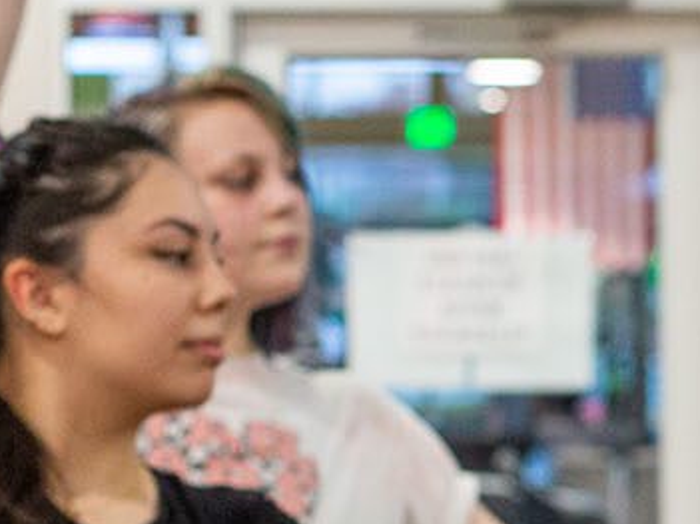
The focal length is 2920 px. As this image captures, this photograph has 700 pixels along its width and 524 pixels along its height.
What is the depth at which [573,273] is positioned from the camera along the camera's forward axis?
18.7 feet

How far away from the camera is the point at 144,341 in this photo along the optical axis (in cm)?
245

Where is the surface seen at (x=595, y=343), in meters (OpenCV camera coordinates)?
(0.48, 0.16, 5.68)

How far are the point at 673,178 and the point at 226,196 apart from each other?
2435 millimetres

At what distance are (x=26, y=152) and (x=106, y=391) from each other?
26 centimetres

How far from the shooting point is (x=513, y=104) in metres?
5.67

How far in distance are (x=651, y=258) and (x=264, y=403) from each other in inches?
90.7

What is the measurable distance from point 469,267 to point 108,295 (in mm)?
3237

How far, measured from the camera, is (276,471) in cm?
339

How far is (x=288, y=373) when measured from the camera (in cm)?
366

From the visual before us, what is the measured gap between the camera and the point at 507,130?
5.67 m

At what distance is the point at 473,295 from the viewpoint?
5667 mm

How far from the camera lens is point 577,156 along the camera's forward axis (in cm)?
569

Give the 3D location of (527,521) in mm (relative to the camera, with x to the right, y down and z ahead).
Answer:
(341, 500, 5644)

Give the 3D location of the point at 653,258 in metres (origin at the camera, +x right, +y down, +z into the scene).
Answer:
(0.59, -0.01, 5.72)

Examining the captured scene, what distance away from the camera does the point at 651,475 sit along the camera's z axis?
5681 mm
